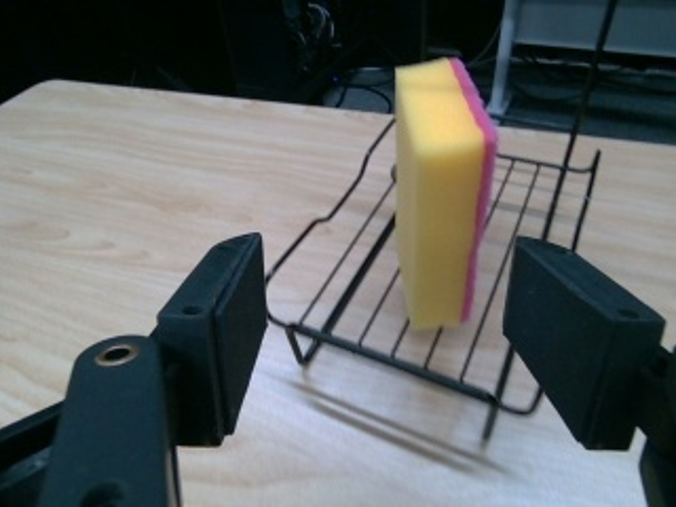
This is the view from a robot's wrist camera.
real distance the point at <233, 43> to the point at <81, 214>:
1.54 m
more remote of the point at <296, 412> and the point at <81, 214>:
the point at <81, 214>
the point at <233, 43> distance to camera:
1.73 m
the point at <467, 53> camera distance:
1.88 m
